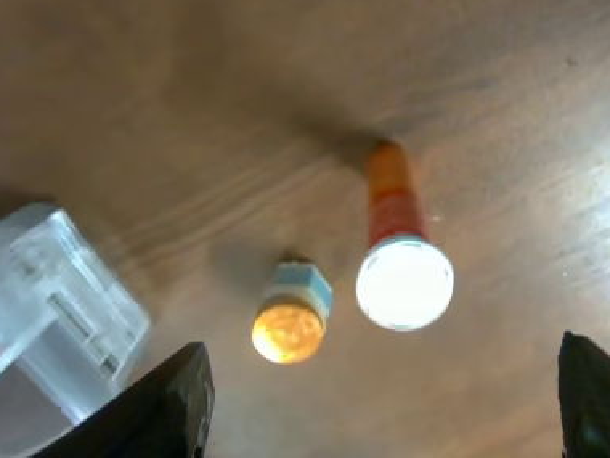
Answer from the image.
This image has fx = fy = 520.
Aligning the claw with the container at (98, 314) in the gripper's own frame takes 6 inches to the left and 5 inches down.
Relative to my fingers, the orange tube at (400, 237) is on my right.
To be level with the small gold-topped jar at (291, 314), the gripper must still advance 6 inches.
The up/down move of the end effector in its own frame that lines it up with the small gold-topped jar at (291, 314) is 5 inches down.
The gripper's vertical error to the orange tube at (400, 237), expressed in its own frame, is 1 inch down.
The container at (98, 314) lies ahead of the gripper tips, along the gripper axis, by 6 inches.
